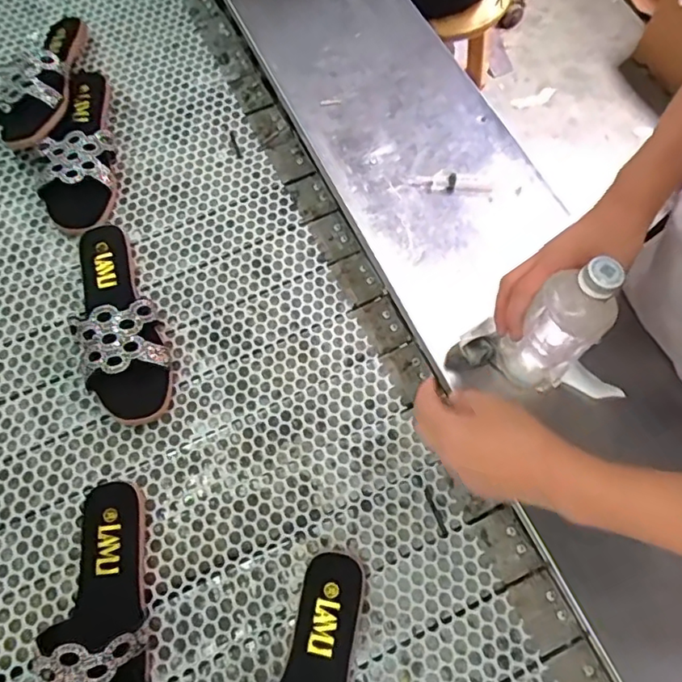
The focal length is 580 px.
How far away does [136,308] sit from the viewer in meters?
0.61

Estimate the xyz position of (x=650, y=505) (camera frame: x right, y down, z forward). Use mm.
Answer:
(202, 108, 381)

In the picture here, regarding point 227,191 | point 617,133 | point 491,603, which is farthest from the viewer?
point 617,133

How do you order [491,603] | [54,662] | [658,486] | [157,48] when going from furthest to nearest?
[157,48] → [491,603] → [54,662] → [658,486]

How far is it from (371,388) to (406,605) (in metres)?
0.22

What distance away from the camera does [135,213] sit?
0.73m

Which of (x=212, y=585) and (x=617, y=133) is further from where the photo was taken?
(x=617, y=133)

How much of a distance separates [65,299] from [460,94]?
0.55 metres

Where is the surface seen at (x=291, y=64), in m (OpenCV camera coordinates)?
(-0.066, -0.365, 0.769)

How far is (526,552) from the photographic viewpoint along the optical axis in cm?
56.8

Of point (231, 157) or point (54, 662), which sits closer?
point (54, 662)

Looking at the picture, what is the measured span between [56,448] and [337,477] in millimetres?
292

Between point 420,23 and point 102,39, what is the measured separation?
45.3cm

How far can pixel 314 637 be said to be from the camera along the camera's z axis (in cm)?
51.9

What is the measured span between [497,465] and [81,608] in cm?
39.6

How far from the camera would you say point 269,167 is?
0.75m

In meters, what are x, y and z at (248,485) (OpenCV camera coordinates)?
(-0.094, 0.147, 0.593)

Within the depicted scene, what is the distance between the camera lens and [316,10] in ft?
2.70

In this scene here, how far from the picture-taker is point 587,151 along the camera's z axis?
168.8 centimetres

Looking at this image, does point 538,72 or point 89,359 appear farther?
point 538,72

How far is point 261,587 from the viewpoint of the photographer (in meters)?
0.55

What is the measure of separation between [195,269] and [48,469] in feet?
0.88

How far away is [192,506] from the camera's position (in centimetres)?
58.5
